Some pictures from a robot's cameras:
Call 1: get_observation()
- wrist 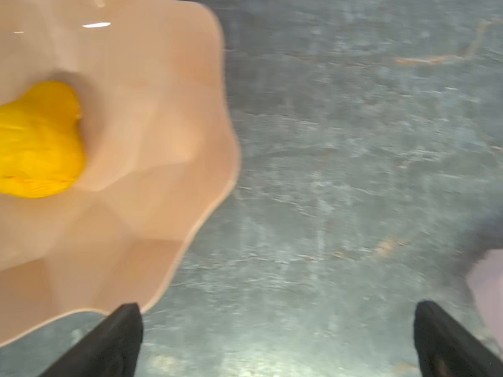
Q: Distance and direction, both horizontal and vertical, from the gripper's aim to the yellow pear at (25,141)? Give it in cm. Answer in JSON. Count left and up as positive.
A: {"left_cm": 16.1, "up_cm": 1.3}
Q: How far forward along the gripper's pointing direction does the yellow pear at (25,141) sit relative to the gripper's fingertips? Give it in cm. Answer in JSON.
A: {"value_cm": 11.0}
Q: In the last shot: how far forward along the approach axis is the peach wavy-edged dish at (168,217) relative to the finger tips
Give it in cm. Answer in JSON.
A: {"value_cm": 11.1}
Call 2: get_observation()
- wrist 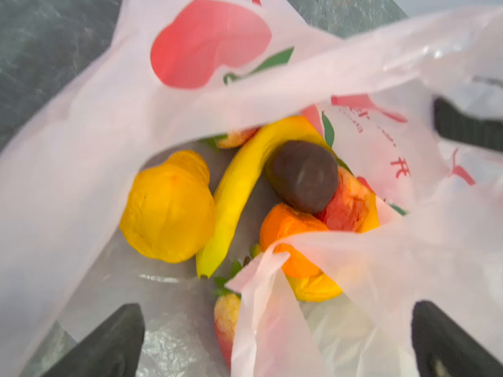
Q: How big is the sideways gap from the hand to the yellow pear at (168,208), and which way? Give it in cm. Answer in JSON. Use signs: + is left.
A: {"left_cm": 5.8}
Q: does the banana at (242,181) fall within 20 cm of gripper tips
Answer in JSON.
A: {"value": true}
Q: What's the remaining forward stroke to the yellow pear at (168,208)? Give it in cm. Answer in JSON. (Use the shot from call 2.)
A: {"value_cm": 7.4}
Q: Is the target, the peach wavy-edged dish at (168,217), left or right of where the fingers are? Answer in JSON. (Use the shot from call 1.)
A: {"value": "left"}
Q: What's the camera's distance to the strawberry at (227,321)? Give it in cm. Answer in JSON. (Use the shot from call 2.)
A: {"value_cm": 19.7}
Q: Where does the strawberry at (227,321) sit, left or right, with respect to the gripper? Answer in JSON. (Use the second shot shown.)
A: {"value": "left"}
